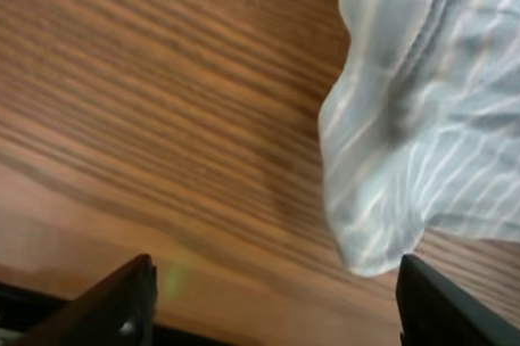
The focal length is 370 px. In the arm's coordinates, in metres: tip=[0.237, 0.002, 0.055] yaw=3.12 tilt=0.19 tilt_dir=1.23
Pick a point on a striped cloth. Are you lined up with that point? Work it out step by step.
Striped cloth: at (481, 113)
Going straight down, the gripper lands at: (288, 123)
Offset right in the picture ≈ 0.065 m
Offset up in the picture ≈ 0.019 m
Picture right, in the arm's axes = (cos(yaw), sin(yaw)) = (cos(3.12), sin(3.12)) = (-1.000, 0.022)
Picture up, in the arm's axes = (-sin(yaw), cos(yaw)) = (-0.022, -1.000)
Move = offset right * picture right + offset up * picture up = 0.065 * (-1.000, 0.022) + 0.019 * (-0.022, -1.000) = (-0.065, -0.018) m
Target = tip + move = (0.237, 0.002) + (-0.065, -0.018) = (0.172, -0.016) m
Distance to move = sqrt((-0.065)^2 + (-0.018)^2) = 0.067 m
Lined up (within 0.02 m)? 0.067 >= 0.02, so no
